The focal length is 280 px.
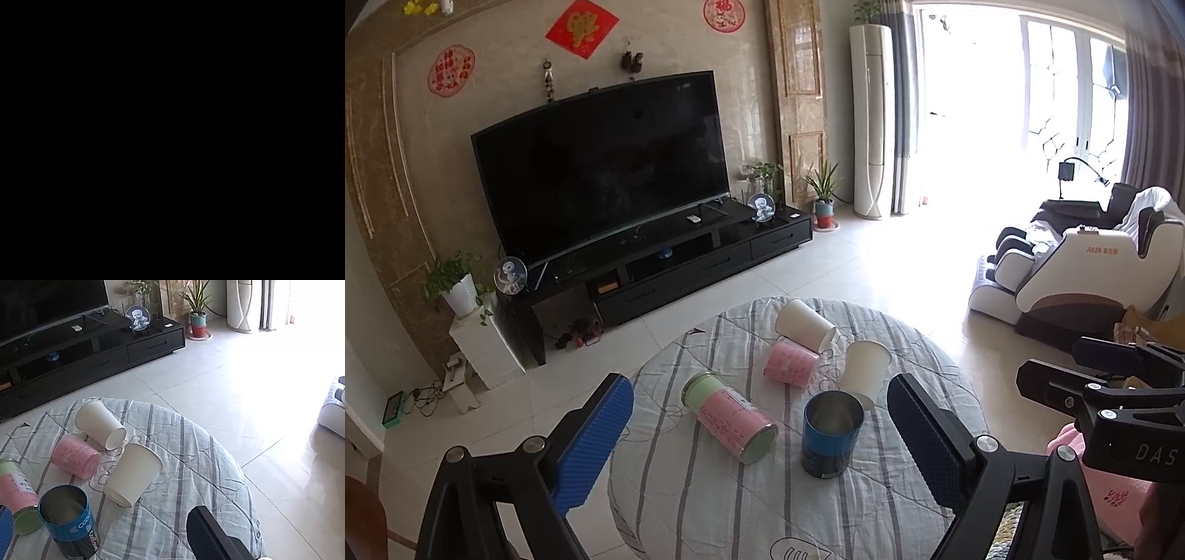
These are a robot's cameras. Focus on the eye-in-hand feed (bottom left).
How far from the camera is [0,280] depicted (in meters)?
1.374

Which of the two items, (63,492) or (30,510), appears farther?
(30,510)

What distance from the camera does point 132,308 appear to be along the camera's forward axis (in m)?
2.021

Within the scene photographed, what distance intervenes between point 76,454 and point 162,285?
7.100ft

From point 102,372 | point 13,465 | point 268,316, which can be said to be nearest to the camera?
point 13,465

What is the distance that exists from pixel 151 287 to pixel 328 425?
5.745 feet

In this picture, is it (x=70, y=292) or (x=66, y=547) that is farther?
(x=70, y=292)

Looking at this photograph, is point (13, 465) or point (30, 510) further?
point (13, 465)

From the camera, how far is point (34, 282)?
5.025 ft

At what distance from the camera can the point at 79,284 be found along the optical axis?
174.0 centimetres

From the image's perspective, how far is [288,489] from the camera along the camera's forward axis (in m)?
1.323

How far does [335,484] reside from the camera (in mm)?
1329

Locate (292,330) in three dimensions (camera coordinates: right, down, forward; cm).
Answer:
(137.7, -96.3, 276.1)

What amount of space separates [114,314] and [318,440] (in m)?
1.704

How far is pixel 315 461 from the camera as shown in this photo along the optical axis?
145.0 centimetres

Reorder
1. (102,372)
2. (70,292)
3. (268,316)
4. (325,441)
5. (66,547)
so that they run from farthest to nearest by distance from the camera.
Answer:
(268,316) → (102,372) → (70,292) → (325,441) → (66,547)

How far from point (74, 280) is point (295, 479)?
1864mm

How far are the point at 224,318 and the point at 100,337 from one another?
1.541m

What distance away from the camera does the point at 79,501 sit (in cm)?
33.1

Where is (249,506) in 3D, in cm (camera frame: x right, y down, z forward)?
(13.6, 14.2, 44.7)

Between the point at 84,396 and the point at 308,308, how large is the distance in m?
2.926

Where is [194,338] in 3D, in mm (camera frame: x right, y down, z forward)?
(229, -749, 2536)

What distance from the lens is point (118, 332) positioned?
208.8 cm
